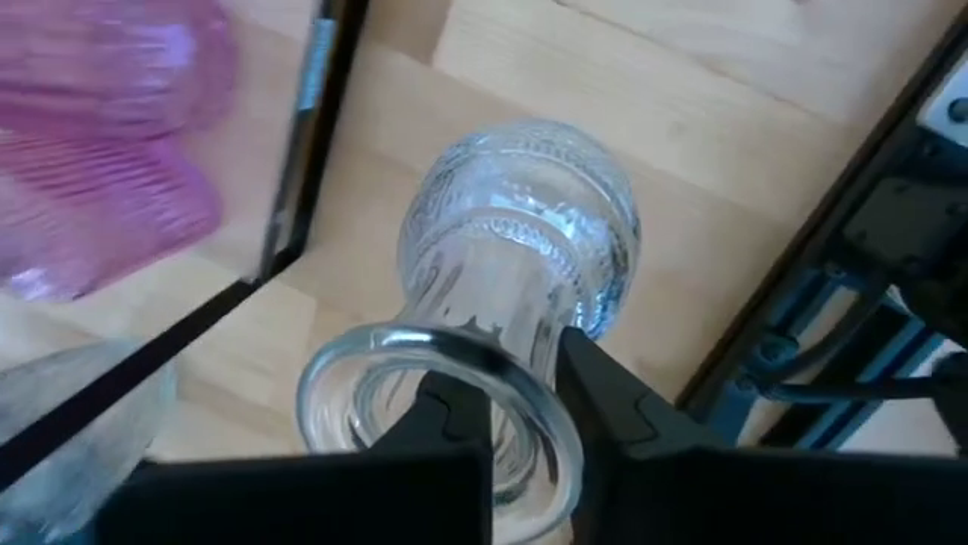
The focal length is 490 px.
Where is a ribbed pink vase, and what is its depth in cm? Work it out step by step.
Position in the image: (109, 203)
Edge pixels: (110, 141), (110, 282)
Span in pixels = 282 − 141 = 141 px
Actual span ≈ 5.0 cm
Distance from the camera = focal length × actual span / span in pixels = 490 × 5.0 / 141 = 17.4 cm
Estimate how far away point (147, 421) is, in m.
0.33
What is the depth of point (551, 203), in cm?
12.7
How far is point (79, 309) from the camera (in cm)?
31.3
